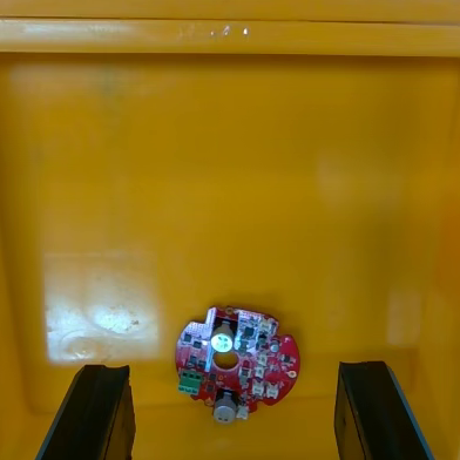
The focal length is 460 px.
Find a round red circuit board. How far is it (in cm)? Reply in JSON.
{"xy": [252, 350], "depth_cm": 33.0}
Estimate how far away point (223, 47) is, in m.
0.21
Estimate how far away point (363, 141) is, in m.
0.30
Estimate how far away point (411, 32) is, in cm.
22.0
